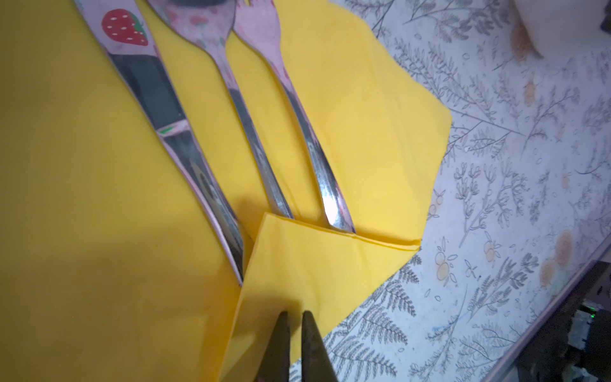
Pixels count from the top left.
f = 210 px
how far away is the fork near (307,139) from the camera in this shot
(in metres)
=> 0.100 m
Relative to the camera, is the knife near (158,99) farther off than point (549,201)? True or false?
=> false
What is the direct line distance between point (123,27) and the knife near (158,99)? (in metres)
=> 0.023 m
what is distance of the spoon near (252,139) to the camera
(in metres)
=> 0.092 m
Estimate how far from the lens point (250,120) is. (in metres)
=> 0.091 m
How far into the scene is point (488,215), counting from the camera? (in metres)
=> 0.170 m
